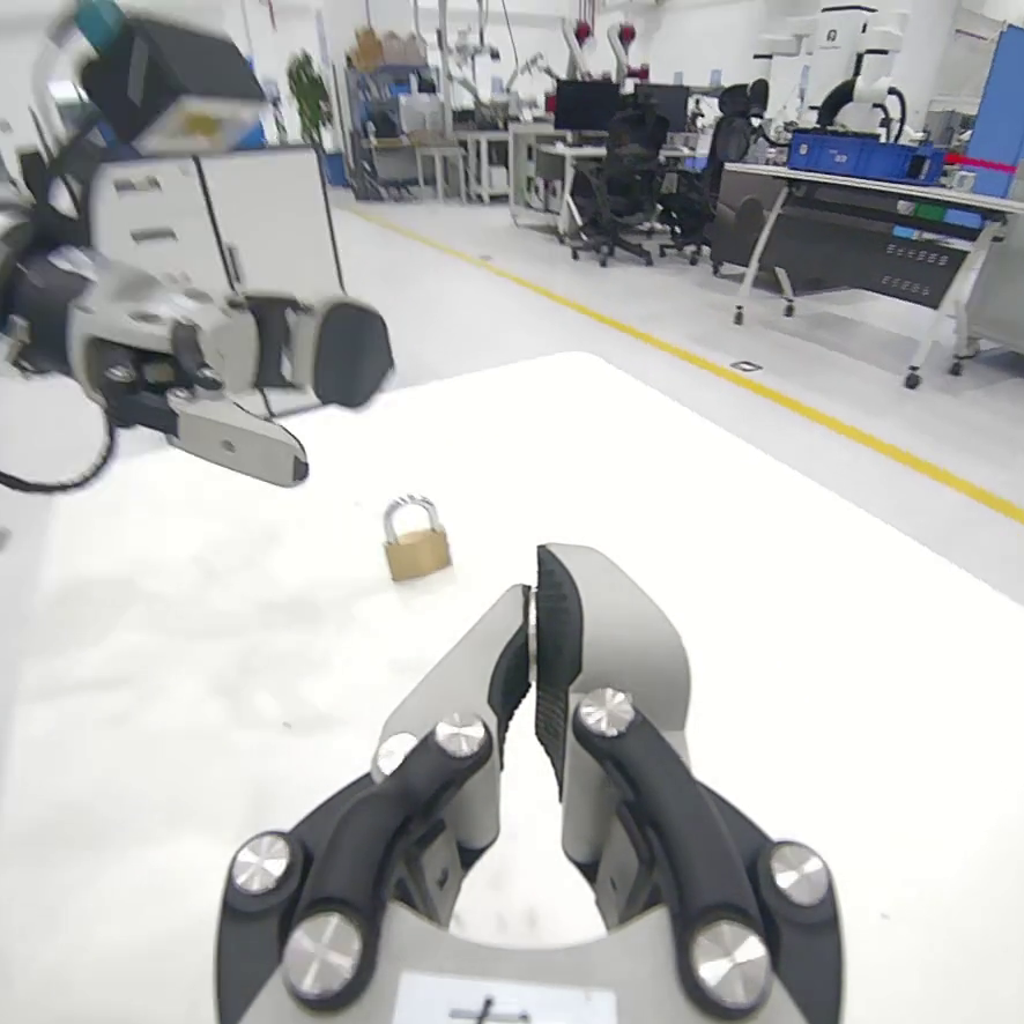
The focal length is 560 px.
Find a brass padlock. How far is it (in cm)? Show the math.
Location: (420, 553)
Edge pixels: (385, 543), (442, 529)
Size in the image = √((442 - 385)² + (543 - 529)²) = 59 px
Actual size ≈ 4.0 cm
Distance from the camera = focal length · actual size / size in the image = 560 · 4.0 / 59 = 38.0 cm
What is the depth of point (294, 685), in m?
0.327
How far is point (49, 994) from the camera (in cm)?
21.0
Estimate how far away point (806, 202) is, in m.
2.696
